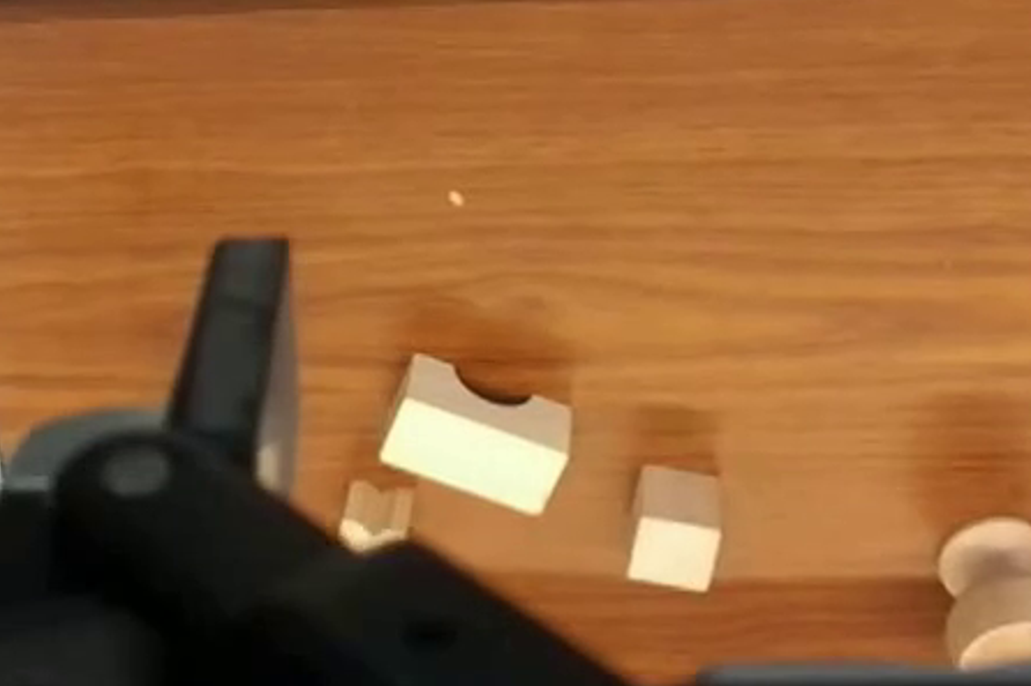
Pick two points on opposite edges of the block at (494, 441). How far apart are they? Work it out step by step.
Physical size: about 6.1 cm
Opposite edges: (397, 407), (562, 466)
Size in pixels = sqrt((562 - 397)^2 + (466 - 407)^2) = 175 px
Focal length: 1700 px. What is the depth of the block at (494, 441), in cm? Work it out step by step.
Distance from the camera = focal length * physical size / size in pixels = 1700 * 6.1 / 175 = 59.3 cm
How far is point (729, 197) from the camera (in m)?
0.58
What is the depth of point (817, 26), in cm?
54.6
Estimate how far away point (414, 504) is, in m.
0.65
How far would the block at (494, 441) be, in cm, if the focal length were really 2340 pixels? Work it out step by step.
Distance from the camera = focal length * physical size / size in pixels = 2340 * 6.1 / 175 = 81.6 cm
